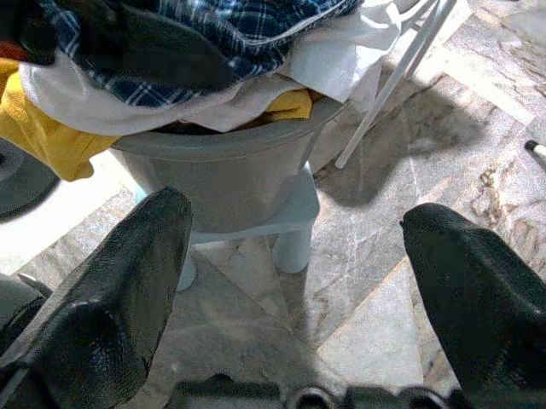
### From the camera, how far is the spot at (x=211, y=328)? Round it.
74 centimetres

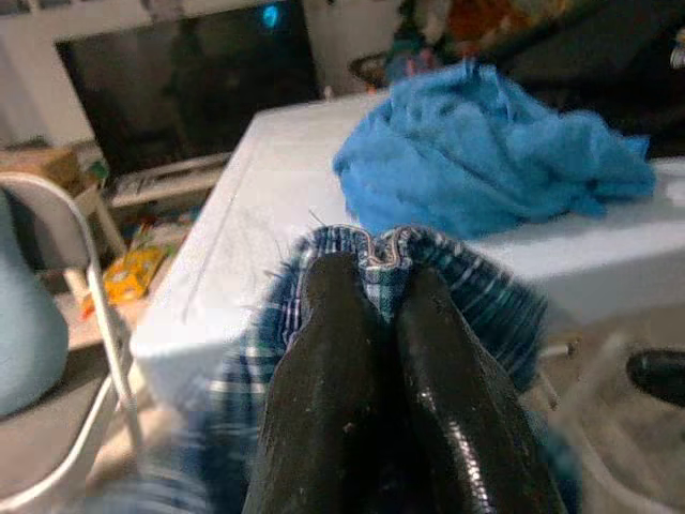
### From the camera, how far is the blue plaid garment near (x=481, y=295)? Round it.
11 centimetres

